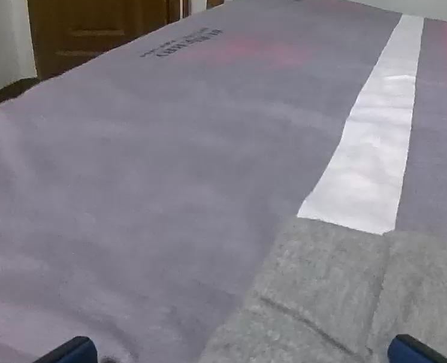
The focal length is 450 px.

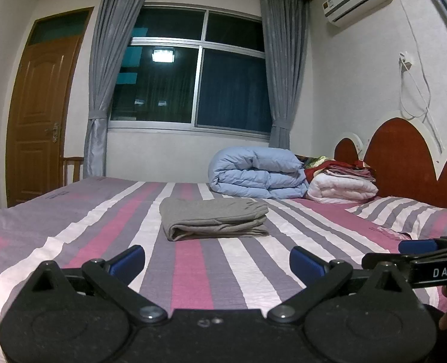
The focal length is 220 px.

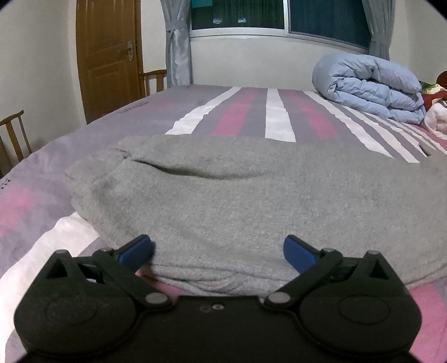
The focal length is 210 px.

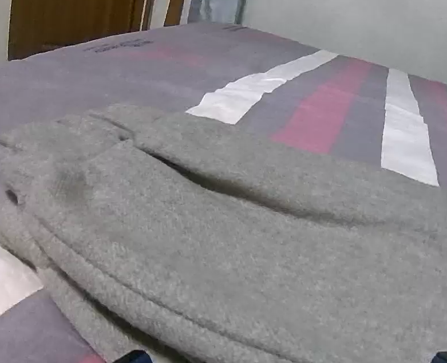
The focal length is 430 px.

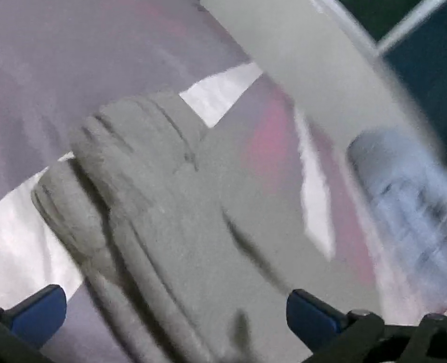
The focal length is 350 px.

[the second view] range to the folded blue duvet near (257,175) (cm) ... 116.7
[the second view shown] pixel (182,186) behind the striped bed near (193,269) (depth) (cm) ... 97.9
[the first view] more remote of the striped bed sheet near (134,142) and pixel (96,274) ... striped bed sheet near (134,142)
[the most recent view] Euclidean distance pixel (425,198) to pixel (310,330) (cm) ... 91.8
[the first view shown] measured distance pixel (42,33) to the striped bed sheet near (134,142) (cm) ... 187.9
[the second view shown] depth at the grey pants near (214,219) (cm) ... 53.5
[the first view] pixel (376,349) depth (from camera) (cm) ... 14.1
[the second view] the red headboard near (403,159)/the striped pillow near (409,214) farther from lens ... red headboard
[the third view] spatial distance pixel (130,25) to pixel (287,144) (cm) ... 190.7
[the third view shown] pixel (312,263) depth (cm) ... 10.0
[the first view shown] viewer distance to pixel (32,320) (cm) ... 17.0
